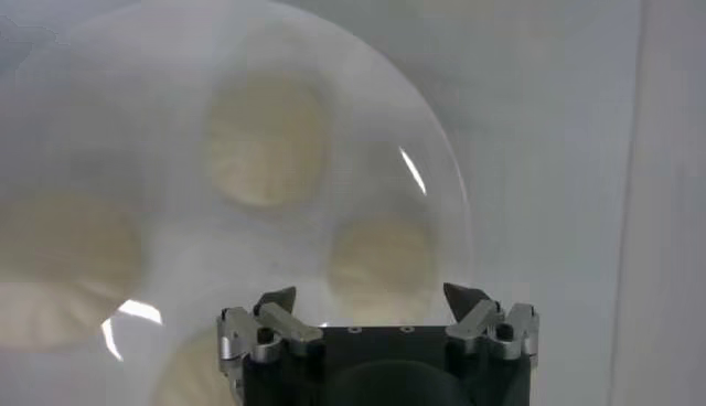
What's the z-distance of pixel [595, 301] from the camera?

roughly 13.9 inches

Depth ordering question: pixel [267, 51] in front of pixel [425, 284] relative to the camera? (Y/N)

Y

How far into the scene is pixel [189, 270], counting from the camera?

roughly 9.2 inches

